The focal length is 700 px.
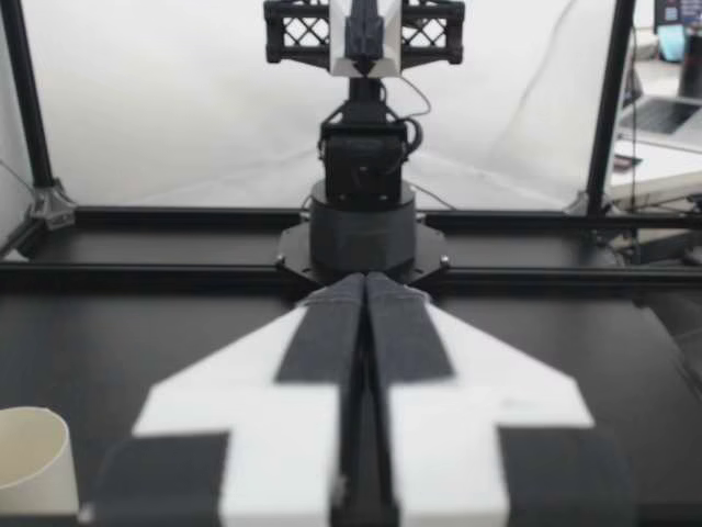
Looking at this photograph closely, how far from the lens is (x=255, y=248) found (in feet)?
2.574

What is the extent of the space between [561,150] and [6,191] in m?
0.664

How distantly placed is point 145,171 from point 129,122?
64 mm

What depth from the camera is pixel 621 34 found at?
0.807 meters

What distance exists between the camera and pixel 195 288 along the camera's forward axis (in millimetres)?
722

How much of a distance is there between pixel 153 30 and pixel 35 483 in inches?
22.10

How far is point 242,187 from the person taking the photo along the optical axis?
0.890 meters

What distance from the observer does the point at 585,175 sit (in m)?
0.900

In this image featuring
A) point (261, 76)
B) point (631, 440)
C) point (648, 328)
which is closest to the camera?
point (631, 440)

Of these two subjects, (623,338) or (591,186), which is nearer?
(623,338)

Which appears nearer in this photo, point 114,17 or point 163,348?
point 163,348

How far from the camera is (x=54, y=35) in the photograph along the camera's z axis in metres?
0.801

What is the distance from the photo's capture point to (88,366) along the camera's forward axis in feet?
1.960

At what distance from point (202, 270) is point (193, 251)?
0.066 meters

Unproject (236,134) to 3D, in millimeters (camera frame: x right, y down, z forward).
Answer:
(-167, -154, 860)

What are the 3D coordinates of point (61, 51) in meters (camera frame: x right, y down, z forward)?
(-0.359, -0.242, 0.808)

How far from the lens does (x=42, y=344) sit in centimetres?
62.7

